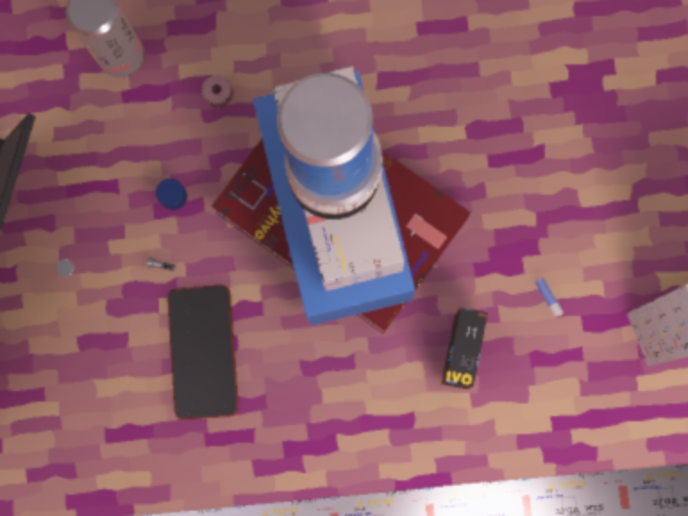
- Quick one: the phone at 202,352 or the can at 327,133, which is farther out from the camera? Reply in plain English.
- My answer is the phone.
- How far back from the lens is the surface at 637,215? Reply in plain English.
- Looks like 46.4 inches.
- Estimate how far from the lens the surface at 195,402 is. Reply in plain English.
- About 45.3 inches.
- Taking depth into account, what's the distance between the surface at 56,484 and the can at 327,133? Reply in plain English.
- I'd say 22.1 inches.
- Compute the depth of the surface at 424,195 in camera coordinates. Reply in plain English.
- Depth: 45.4 inches.
- Quick one: depth of the surface at 315,266? Reply in plain English.
- Depth: 41.7 inches.
- I need to know if the surface at 558,179 is closer than 30 inches to the camera. (yes/no)
- No.
